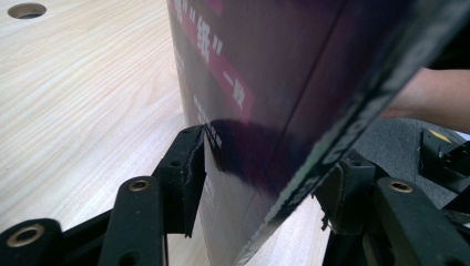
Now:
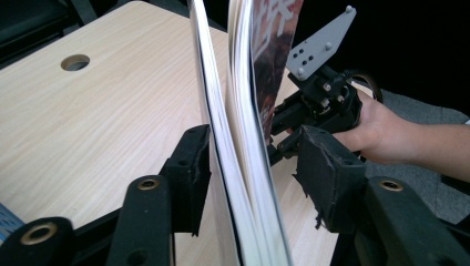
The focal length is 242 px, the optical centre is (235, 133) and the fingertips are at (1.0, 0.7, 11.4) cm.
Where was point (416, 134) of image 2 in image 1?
[427, 76]
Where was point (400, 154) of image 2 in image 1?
[411, 101]
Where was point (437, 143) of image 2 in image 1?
[450, 86]
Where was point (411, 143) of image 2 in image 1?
[422, 86]
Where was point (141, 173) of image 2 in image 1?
[101, 130]
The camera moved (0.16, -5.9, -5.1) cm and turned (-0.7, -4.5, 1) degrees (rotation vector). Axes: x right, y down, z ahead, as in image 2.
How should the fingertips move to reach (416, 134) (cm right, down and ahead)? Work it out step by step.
Match in image 1: (427, 76)
Lens distortion: small
Corrected for the turn = (427, 76) rotated by (0.7, 4.5, -1) degrees = (460, 65)
Parallax in y = 65 - 134 = -69 px
Pixels from centre = 65 - 133 = -68 px
Depth = (focal length * move down - pixels from centre * move ahead) / parallax = (242 * (-5.9) - (-68) * (-5.1)) / (-69) = (-1427.8 - 346.8) / (-69) = -1774.6 / (-69) = 25.7 cm
Right of the camera: about 19.5 cm
Down from the camera: about 0.2 cm
Offset = (right, down, depth) - fingertips = (19.5, 0.2, 25.7) - (1.0, 0.7, 11.4) = (18.5, -0.5, 14.3) cm
If I closed now, would that point be between the fingertips? no
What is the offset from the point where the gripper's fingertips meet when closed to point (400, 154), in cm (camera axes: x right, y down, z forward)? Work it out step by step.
Match in image 1: (411, 101)
Lens distortion: small
Corrected for the turn = (411, 101) rotated by (0.7, 4.5, -1) degrees = (442, 92)
Parallax in y = 92 - 154 = -62 px
Pixels from centre = 92 - 133 = -41 px
Depth = (focal length * move down - pixels from centre * move ahead) / parallax = (242 * (-5.9) - (-41) * (-5.1)) / (-62) = (-1427.8 - 209.1) / (-62) = -1636.9 / (-62) = 26.4 cm
Right of the camera: about 18.3 cm
Down from the camera: about 2.4 cm
Offset = (right, down, depth) - fingertips = (18.3, 2.4, 26.4) - (1.0, 0.7, 11.4) = (17.3, 1.7, 15.0) cm
If I closed now, would that point be between the fingertips? no
